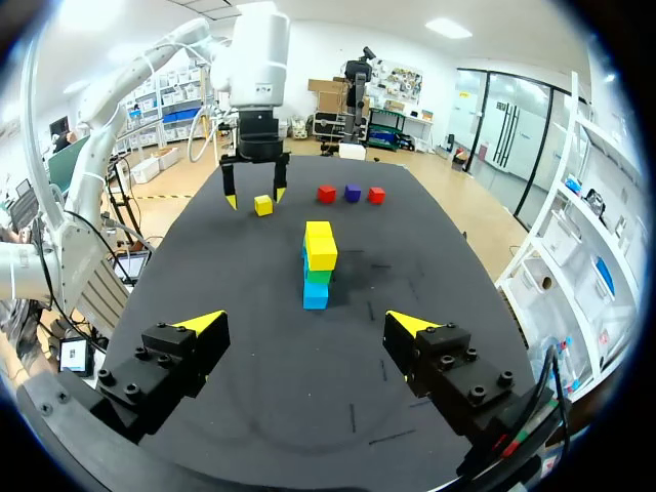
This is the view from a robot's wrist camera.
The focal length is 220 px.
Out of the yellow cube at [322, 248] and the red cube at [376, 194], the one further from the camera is the red cube.
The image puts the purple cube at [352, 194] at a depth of 51 centimetres.
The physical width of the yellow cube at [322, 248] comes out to 3 centimetres.
